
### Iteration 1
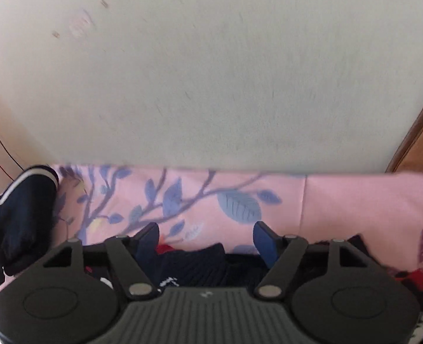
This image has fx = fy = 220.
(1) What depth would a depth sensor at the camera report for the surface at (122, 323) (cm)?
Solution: About 4.4 cm.
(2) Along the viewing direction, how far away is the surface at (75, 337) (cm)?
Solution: About 3.5 cm.
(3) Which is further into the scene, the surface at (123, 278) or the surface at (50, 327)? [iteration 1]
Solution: The surface at (123, 278).
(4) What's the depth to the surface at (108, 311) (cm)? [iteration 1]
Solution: About 4.7 cm.

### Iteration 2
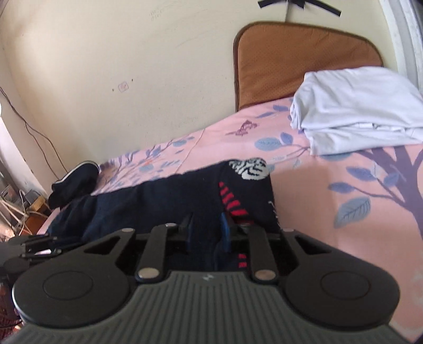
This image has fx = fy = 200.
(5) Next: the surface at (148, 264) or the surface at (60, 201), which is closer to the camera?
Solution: The surface at (148, 264).
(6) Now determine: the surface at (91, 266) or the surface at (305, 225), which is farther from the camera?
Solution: The surface at (305, 225).
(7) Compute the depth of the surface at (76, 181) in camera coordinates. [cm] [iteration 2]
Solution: About 51.9 cm.
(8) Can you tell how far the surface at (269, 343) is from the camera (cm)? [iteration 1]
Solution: About 3.9 cm.
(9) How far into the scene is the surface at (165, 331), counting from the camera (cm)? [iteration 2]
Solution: About 3.7 cm.
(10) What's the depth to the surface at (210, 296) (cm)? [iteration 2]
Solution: About 4.8 cm.
